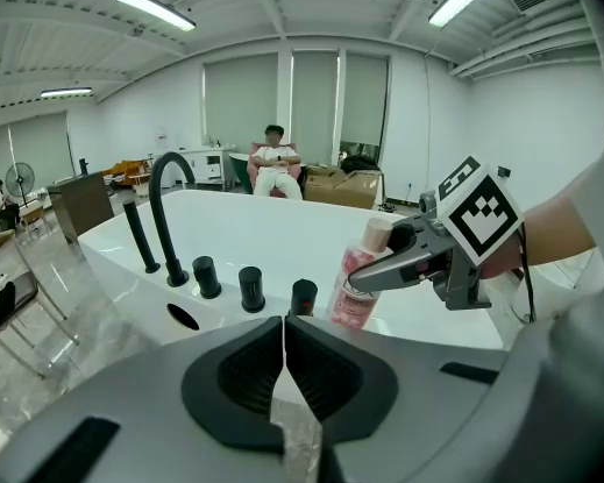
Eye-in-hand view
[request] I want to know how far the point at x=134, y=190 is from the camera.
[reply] roughly 2.82 metres
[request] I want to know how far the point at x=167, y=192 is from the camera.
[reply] roughly 2.78 metres
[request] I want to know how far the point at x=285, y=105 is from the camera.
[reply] roughly 2.55 metres
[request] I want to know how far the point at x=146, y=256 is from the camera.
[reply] roughly 0.34 metres
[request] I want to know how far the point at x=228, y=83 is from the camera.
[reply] roughly 2.38 metres
